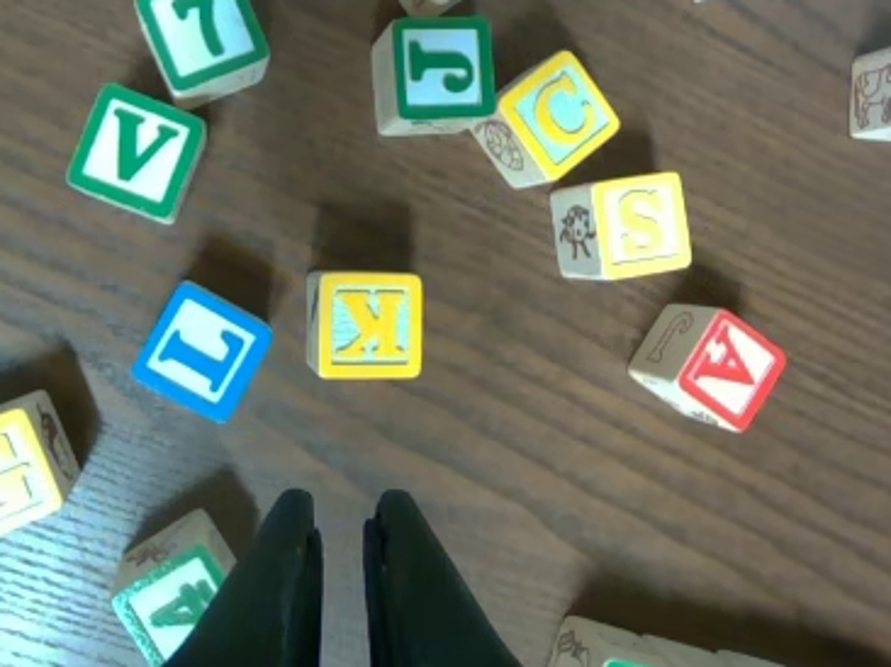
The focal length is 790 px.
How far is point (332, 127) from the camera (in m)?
0.256
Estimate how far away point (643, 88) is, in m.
0.273
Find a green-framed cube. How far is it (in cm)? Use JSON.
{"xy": [144, 137], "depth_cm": 21.7}
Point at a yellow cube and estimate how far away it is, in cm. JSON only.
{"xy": [366, 305], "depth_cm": 22.7}
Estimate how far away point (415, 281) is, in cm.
22.9
